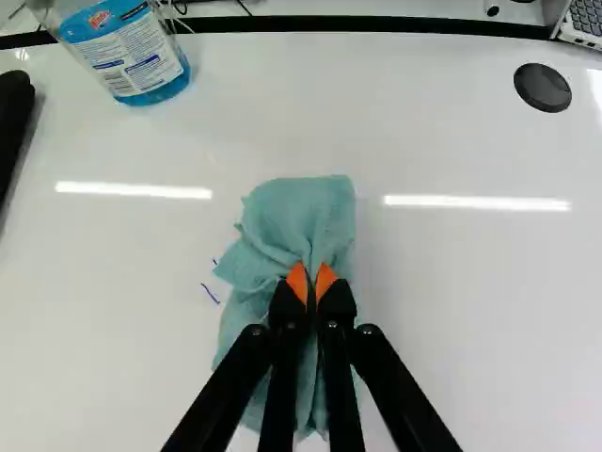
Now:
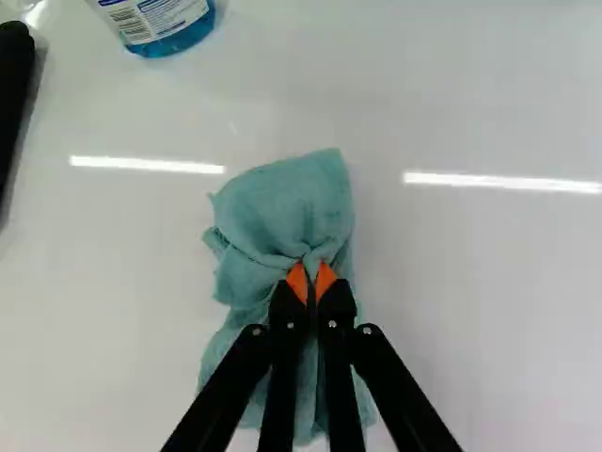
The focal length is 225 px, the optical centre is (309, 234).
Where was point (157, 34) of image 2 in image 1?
[141, 89]
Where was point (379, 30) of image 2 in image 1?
[320, 86]
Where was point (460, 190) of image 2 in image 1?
[384, 209]
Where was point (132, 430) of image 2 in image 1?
[104, 424]
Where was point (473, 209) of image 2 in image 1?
[394, 223]
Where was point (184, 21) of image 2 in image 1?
[163, 80]
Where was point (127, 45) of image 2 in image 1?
[116, 97]
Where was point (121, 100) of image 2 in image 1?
[109, 140]
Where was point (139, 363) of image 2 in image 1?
[113, 362]
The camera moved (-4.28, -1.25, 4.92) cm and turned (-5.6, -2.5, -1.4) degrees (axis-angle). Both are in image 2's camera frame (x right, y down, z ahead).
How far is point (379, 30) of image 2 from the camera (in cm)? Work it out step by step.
In image 1: (320, 86)
Lens distortion: small
With the camera's turn undone = (320, 86) rotated by (5.6, 2.5, 1.4) degrees = (335, 52)
Shift in x = 335 - 379 = -44 px
Pixels from centre = 335 - 309 = 26 px
Depth = (focal length · move right - pixels from centre · move ahead) / shift = (225 · (-4.28) - 26 · 4.92) / (-44) = (-963 - 127.92) / (-44) = -1090.92 / (-44) = 24.8 cm
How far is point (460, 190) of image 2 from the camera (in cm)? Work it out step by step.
In image 1: (384, 209)
Lens distortion: small
With the camera's turn undone = (384, 209) rotated by (5.6, 2.5, 1.4) degrees = (397, 188)
Shift in x = 397 - 460 = -63 px
Pixels from centre = 397 - 309 = 88 px
Depth = (focal length · move right - pixels from centre · move ahead) / shift = (225 · (-4.28) - 88 · 4.92) / (-63) = (-963 - 432.96) / (-63) = -1395.96 / (-63) = 22.2 cm
